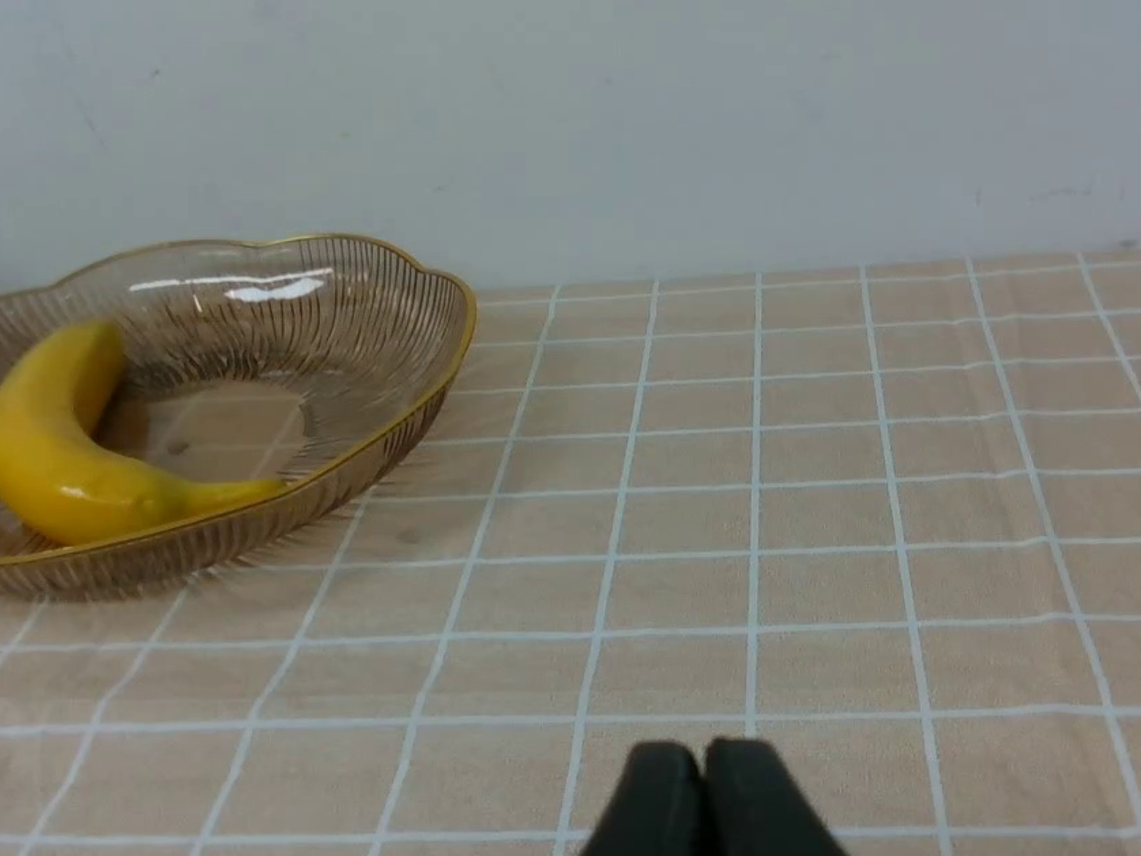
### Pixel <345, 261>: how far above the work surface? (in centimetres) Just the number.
4.3

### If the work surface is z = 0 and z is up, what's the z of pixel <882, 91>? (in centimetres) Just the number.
8.2

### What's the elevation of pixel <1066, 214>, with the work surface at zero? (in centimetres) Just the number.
1.8

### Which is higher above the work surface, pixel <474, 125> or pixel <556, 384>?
pixel <474, 125>

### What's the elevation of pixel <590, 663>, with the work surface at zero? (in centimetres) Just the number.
0.0

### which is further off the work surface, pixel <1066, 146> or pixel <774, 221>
pixel <1066, 146>

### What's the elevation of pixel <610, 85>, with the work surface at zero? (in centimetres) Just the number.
9.6

